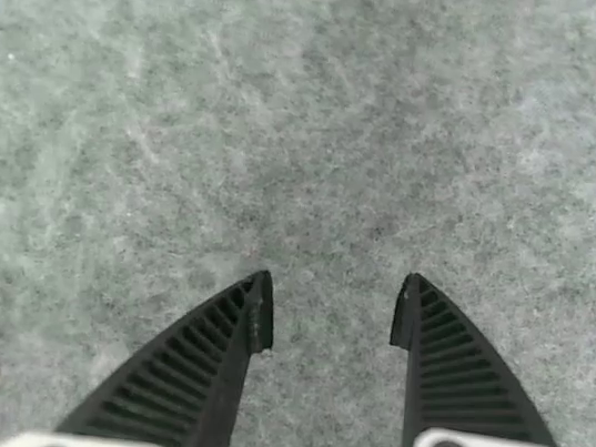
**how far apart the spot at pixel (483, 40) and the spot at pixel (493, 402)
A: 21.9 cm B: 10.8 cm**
B: 10.8 cm

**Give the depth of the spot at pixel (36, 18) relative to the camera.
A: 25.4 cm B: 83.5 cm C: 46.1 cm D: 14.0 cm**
D: 14.0 cm

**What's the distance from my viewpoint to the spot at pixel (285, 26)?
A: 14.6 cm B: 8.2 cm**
A: 14.6 cm

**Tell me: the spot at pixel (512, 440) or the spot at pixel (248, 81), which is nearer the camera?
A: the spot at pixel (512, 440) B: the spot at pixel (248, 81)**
A: the spot at pixel (512, 440)

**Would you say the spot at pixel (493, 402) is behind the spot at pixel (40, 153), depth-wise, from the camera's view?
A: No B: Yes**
A: No

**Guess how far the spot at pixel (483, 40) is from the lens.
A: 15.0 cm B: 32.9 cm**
A: 15.0 cm

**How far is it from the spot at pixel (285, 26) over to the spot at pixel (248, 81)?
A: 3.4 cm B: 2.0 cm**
B: 2.0 cm

